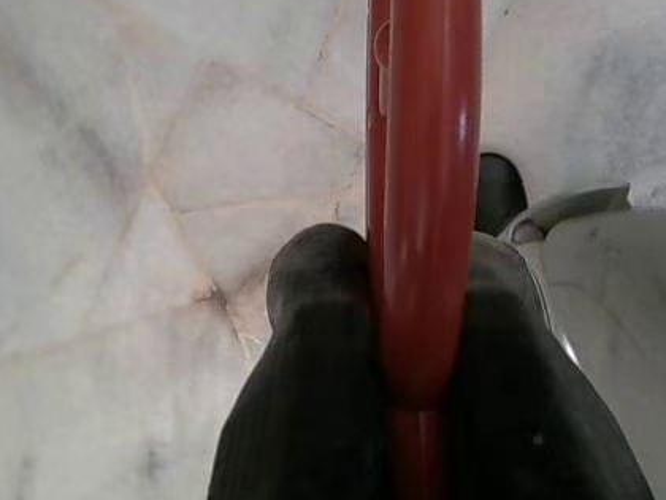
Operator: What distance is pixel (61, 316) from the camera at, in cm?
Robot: 71.9 cm.
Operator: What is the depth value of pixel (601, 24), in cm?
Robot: 57.5 cm.
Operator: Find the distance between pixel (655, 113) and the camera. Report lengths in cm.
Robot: 58.4 cm.
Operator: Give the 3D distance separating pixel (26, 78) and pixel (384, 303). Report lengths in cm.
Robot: 70.6 cm.
